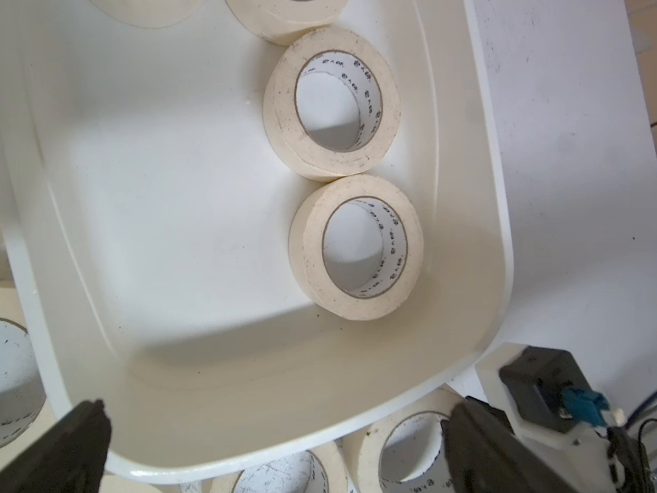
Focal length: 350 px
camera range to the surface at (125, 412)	21.7 cm.
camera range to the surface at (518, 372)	24.0 cm.
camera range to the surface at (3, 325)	22.9 cm.
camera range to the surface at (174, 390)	26.3 cm.
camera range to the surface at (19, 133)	17.4 cm.
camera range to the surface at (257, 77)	29.7 cm.
